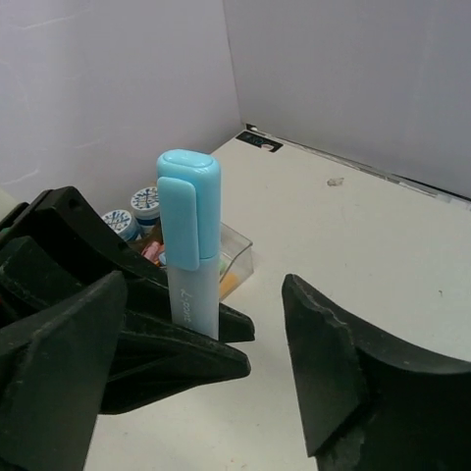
the light blue cap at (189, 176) forward distance from tips along the gripper's pointing direction	1.6 centimeters
the light blue cap L-R distance from jaws	0.4 centimeters to the left
